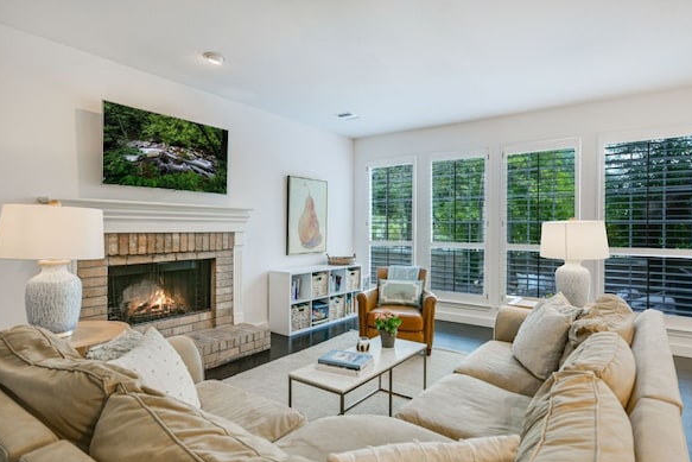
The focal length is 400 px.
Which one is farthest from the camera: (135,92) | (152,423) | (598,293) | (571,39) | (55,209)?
(598,293)

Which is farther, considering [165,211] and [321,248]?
[321,248]

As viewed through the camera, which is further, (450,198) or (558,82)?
(450,198)

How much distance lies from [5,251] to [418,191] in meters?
4.43

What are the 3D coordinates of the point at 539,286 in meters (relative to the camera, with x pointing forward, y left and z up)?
(4.59, -2.24, -0.64)

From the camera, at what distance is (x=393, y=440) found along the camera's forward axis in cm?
150

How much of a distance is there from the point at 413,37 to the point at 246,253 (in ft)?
9.27

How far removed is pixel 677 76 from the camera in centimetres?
346

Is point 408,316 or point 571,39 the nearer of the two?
point 571,39

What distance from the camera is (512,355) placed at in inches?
98.7

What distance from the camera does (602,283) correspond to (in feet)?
13.8

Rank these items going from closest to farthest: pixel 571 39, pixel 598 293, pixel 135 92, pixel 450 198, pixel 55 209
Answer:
1. pixel 55 209
2. pixel 571 39
3. pixel 135 92
4. pixel 598 293
5. pixel 450 198

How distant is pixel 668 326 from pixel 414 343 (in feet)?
9.35

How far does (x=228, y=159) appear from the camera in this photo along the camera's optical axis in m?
4.26

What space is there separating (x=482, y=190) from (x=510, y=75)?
1758 millimetres

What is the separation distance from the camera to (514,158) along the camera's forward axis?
15.5ft

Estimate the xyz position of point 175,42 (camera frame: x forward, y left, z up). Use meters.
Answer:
(2.94, 1.25, 1.38)

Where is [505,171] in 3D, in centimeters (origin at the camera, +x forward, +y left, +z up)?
(478, -193, 72)

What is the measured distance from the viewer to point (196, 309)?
404 centimetres

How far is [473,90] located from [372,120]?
1.47 meters

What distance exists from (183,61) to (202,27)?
67 centimetres

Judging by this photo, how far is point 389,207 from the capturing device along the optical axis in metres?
5.77

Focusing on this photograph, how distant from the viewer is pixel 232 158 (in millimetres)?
4312
